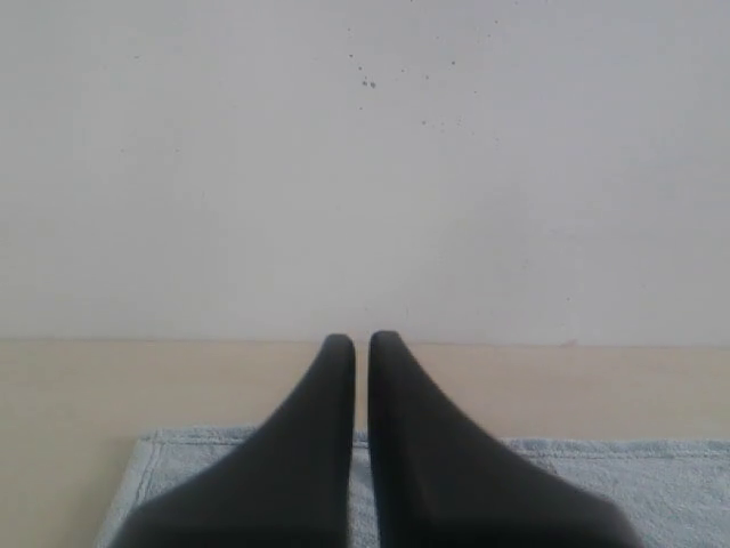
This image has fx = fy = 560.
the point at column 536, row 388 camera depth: 64.4 cm
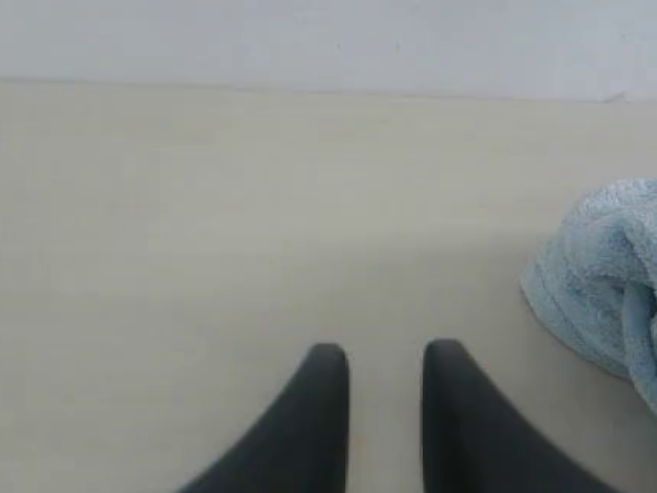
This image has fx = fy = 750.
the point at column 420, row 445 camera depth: 34.8 cm
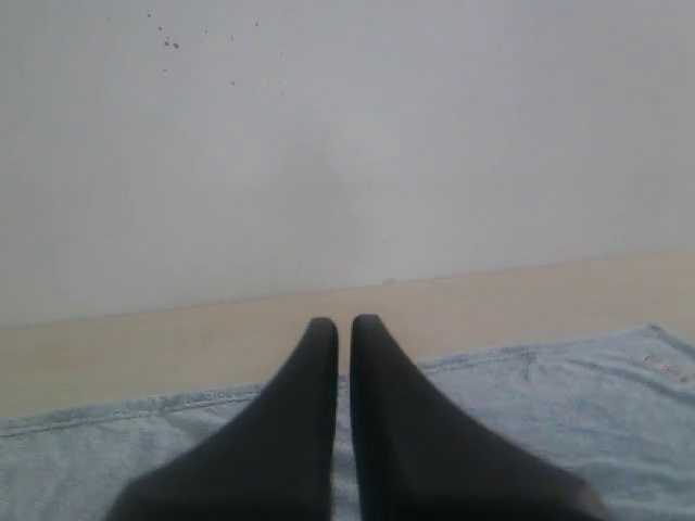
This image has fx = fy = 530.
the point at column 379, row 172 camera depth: 73.1 cm
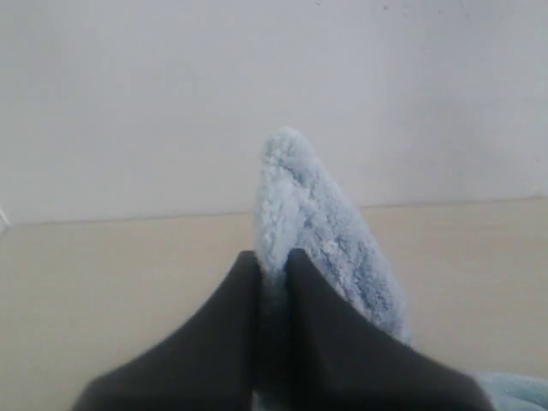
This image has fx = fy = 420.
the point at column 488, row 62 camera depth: 51.1 cm
